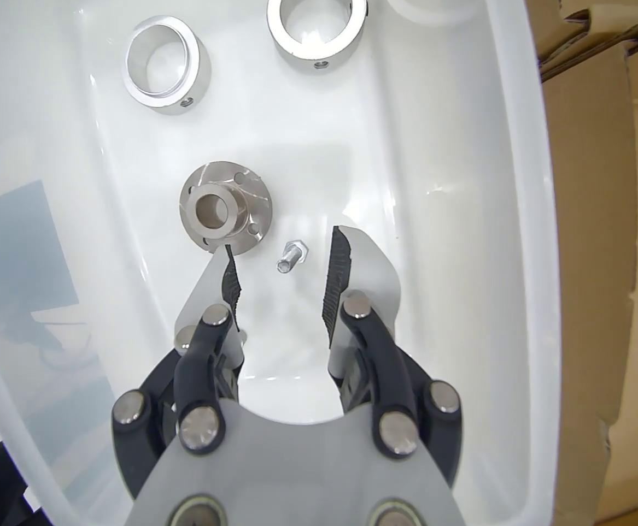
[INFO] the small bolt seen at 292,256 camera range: 159mm
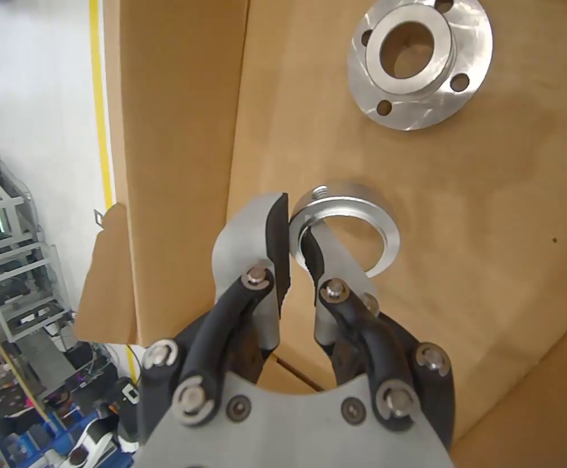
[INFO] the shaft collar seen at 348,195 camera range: 110mm
